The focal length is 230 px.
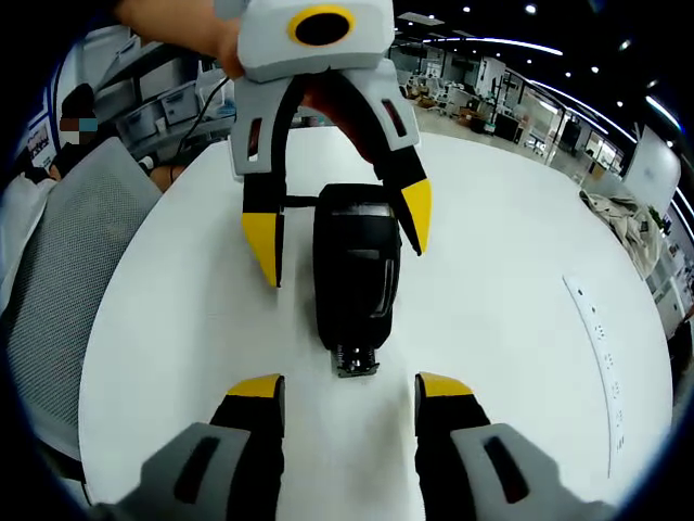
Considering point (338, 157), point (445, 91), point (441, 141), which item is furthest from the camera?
point (445, 91)

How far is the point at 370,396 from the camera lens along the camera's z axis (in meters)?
0.129

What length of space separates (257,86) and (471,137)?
4.071 m

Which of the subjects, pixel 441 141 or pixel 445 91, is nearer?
pixel 441 141

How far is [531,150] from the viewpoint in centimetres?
334.5

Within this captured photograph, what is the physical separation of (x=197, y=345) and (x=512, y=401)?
0.803 ft

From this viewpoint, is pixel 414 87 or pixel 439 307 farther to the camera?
pixel 414 87

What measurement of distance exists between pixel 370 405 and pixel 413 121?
17.7 centimetres

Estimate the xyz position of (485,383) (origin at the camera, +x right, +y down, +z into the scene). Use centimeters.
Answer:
(9.8, 8.5, 13.2)

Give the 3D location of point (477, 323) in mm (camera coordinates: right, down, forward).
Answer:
(104, 46, 163)

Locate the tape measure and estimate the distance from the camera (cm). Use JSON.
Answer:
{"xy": [354, 271], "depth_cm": 10.6}

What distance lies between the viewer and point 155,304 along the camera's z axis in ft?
0.514

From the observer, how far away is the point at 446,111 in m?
3.787

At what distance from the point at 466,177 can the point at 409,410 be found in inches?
13.98

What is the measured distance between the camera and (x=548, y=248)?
233 millimetres

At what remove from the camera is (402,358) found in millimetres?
146

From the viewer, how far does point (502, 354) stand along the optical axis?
14.6 cm

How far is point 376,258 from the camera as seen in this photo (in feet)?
0.344
